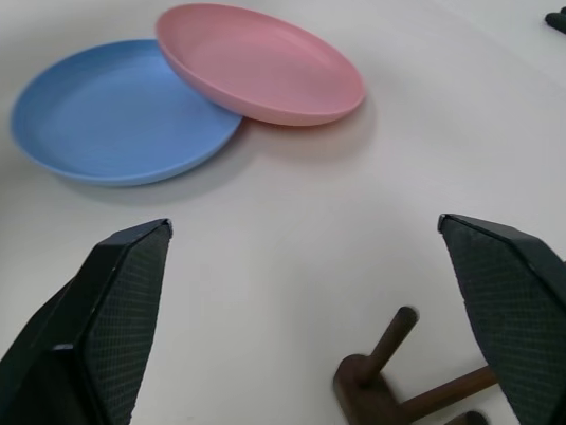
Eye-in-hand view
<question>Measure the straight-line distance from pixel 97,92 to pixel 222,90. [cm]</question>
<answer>13.5 centimeters</answer>
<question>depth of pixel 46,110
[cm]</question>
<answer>33.6 centimeters</answer>
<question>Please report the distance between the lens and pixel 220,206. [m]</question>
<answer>0.295 meters</answer>
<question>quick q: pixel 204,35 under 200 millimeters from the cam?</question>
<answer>no</answer>
